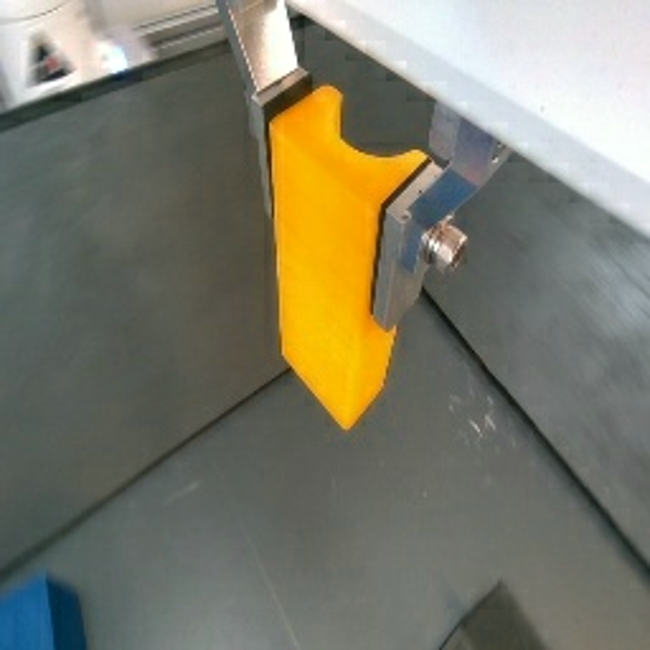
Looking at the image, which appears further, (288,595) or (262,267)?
(262,267)

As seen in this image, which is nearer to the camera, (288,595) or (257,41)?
(257,41)

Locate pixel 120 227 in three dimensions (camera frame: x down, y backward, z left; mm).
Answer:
(-55, -294, 147)

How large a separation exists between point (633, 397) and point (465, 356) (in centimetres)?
13.6

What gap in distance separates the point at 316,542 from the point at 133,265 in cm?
21.4

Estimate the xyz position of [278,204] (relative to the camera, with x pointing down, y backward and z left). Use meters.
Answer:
(-0.033, -0.144, 0.014)

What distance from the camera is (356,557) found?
30.8 centimetres

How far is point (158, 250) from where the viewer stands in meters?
0.308

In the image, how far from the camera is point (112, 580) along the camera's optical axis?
28.9 cm

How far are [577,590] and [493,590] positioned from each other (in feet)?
0.292

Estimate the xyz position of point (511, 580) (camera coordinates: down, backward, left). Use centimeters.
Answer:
(15.0, -30.7, -15.2)

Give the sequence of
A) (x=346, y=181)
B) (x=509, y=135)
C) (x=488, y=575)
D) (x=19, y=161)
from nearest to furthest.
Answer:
1. (x=509, y=135)
2. (x=346, y=181)
3. (x=19, y=161)
4. (x=488, y=575)

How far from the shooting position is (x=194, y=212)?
12.51 inches

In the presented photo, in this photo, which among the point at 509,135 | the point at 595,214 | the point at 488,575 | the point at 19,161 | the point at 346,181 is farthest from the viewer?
the point at 595,214

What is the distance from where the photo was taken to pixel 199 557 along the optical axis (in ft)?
0.984

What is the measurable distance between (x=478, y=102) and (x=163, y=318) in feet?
0.938

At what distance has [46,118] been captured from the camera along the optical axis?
10.57 inches

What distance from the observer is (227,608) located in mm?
286

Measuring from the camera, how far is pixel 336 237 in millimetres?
127

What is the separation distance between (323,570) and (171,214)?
0.782 feet

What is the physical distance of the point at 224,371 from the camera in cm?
34.2

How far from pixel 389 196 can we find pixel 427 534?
0.876ft

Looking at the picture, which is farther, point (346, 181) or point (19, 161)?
point (19, 161)
